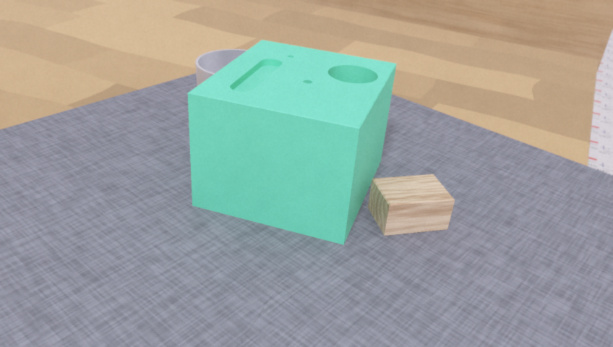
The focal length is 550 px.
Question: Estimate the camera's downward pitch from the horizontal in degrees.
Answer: 31°

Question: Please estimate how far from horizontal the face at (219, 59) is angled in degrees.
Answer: 88°

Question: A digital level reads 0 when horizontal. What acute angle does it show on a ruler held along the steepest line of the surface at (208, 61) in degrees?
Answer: 88°

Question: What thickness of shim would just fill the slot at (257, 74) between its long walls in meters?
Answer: 0.013 m

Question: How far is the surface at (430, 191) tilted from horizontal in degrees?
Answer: 0°

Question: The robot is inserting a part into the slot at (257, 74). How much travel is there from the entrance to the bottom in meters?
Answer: 0.004 m

